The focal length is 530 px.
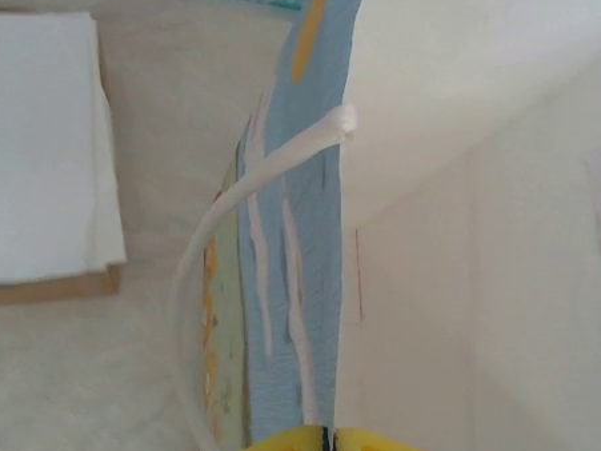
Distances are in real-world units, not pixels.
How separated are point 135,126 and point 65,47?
0.263 ft

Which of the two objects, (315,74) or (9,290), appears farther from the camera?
(9,290)

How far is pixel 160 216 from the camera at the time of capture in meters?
0.427

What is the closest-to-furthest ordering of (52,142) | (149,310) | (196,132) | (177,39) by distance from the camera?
1. (52,142)
2. (149,310)
3. (196,132)
4. (177,39)

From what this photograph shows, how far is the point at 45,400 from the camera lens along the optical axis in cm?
35.7

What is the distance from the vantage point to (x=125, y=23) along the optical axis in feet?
1.609

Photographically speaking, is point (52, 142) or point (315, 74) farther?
point (52, 142)

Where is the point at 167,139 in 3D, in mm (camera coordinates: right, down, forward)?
(-113, -72, 455)

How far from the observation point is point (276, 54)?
1.703 feet

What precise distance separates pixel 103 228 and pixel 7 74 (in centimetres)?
13.2

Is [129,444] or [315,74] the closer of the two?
[315,74]

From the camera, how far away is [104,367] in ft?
1.226

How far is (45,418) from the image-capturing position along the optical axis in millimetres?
353

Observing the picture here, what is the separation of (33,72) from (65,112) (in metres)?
0.038

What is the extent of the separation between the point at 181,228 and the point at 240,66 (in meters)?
0.174

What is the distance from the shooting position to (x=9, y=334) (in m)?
0.368

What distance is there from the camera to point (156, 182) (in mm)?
438

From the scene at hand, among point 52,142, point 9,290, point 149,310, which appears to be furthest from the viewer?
point 149,310

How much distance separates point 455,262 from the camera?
0.864 feet

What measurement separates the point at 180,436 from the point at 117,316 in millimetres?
99

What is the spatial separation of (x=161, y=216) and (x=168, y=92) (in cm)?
11.9

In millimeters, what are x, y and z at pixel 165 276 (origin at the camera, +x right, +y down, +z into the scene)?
(-104, 40, 409)

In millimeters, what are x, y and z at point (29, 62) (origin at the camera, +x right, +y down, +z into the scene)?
(-191, -115, 385)
